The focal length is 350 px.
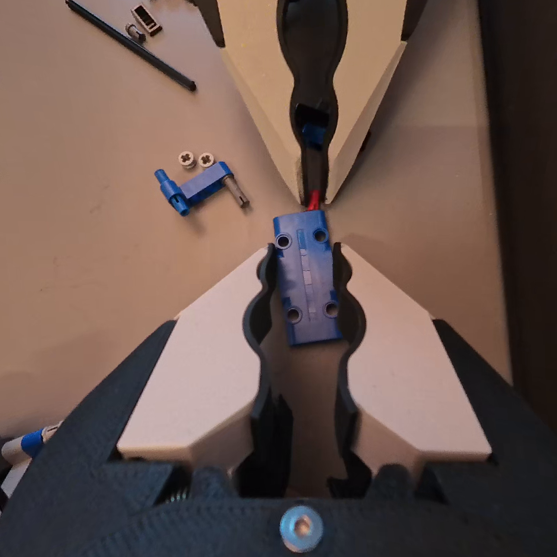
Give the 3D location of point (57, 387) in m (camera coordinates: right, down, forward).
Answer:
(-0.093, 0.047, 0.155)

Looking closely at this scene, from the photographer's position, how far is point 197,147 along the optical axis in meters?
0.174

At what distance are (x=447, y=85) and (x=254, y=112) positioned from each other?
0.328 feet

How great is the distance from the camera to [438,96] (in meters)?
0.162

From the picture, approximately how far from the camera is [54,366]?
0.157 meters

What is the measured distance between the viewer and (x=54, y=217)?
0.176 metres

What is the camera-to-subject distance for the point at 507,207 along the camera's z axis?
5.49 inches

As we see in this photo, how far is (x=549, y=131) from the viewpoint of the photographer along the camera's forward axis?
0.131 meters

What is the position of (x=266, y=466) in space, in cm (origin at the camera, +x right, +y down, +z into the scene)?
(-0.4, 7.3, 13.3)

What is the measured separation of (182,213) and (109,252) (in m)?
0.042

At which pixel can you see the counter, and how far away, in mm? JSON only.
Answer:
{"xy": [47, 298], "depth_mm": 166}

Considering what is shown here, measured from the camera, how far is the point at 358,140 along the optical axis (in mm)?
135

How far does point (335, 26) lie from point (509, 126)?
0.101m

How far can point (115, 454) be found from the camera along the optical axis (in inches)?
2.54

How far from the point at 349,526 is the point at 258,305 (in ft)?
0.204
